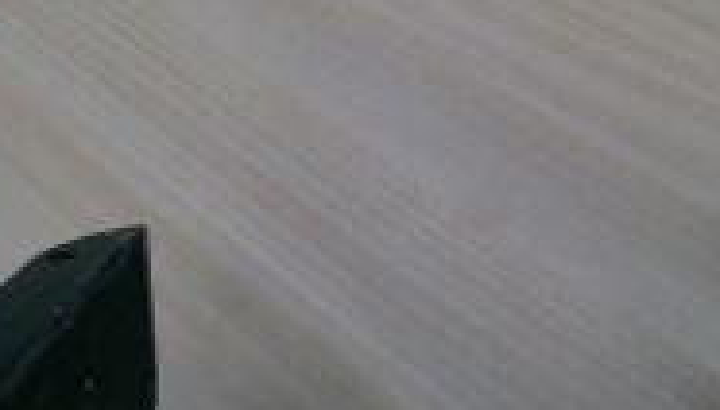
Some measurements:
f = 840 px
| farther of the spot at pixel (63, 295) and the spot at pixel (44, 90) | The spot at pixel (44, 90) |
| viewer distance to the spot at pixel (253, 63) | 15 cm |
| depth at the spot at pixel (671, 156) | 13 cm |
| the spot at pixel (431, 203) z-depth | 13 cm |
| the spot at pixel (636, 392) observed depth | 11 cm |
